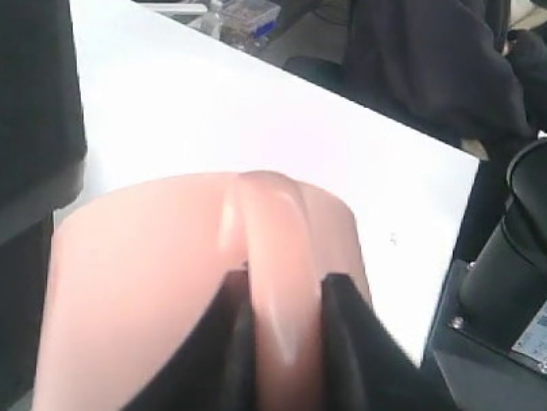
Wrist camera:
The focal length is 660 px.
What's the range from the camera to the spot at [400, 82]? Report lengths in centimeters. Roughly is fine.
About 102 centimeters.
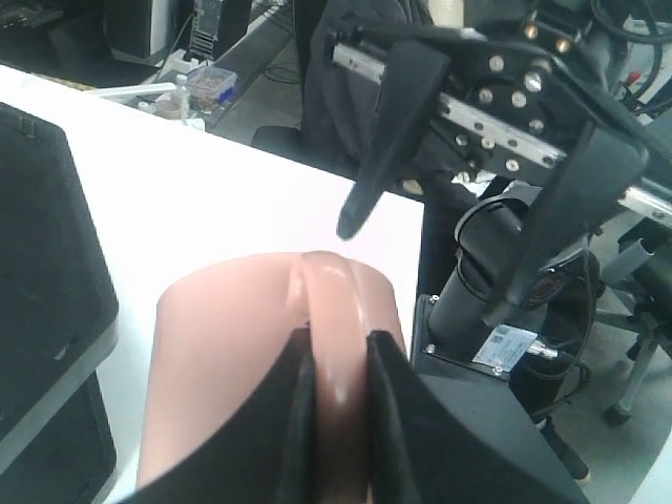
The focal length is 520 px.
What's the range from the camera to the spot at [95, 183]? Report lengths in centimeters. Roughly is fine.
About 64 centimeters.
